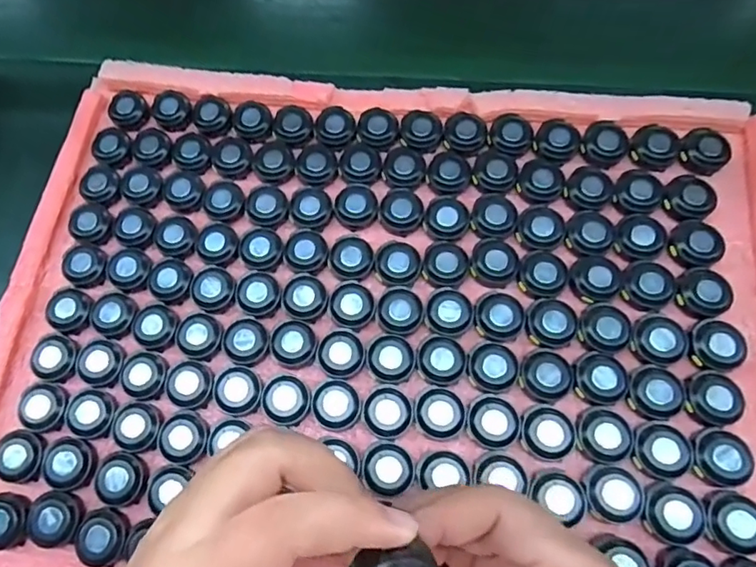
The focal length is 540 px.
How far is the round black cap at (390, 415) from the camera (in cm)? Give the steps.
Edges: (387, 387), (387, 438)
True size ~ 3.0 cm
Size in the image = 438 - 387 = 51 px
Depth = focal length * true size / size in the image = 540 * 3.0 / 51 = 31.8 cm
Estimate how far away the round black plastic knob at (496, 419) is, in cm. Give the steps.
Edges: (493, 396), (493, 448)
True size ~ 3.0 cm
Size in the image = 448 - 396 = 52 px
Depth = focal length * true size / size in the image = 540 * 3.0 / 52 = 31.2 cm
